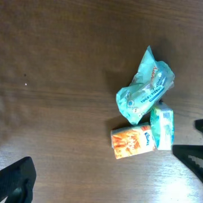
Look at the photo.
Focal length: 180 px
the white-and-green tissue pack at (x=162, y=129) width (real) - 4.1cm
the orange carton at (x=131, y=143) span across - 7.4cm
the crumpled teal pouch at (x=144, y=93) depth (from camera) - 29.4cm
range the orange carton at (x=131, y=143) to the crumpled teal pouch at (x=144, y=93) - 9.8cm
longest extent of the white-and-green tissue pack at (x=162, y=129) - 8.5cm
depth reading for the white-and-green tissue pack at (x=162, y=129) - 30.5cm
